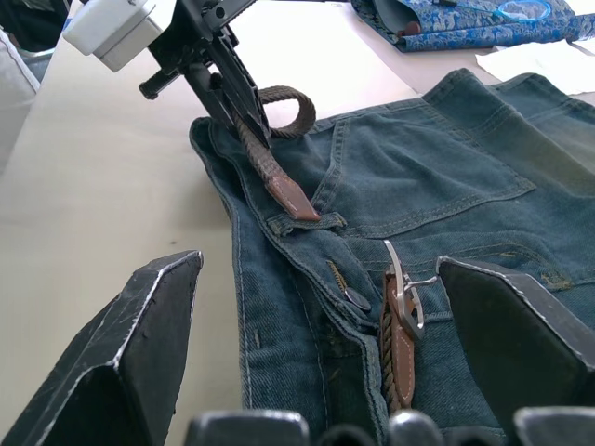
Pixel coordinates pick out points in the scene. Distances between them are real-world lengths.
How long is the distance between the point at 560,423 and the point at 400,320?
0.117 meters

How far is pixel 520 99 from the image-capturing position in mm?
409

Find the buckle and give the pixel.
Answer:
[401, 289]

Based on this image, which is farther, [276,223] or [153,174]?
[153,174]

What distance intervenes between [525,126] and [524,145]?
0.76 inches

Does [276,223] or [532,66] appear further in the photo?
[532,66]

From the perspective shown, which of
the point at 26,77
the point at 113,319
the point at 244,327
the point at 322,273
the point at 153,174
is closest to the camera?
the point at 113,319

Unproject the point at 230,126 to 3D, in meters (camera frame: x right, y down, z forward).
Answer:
(-0.045, -0.063, 0.241)

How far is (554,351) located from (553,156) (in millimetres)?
317

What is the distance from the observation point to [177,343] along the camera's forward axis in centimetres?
8.2

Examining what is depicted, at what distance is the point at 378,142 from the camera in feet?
1.049

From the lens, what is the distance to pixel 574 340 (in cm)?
6.1

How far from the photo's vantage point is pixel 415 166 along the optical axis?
0.301 meters

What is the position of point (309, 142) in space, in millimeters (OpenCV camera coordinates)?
(9, -65, 299)

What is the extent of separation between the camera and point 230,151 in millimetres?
248

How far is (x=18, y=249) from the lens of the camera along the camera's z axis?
0.202 m

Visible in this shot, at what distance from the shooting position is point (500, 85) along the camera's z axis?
429mm

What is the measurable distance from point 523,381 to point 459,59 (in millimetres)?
522
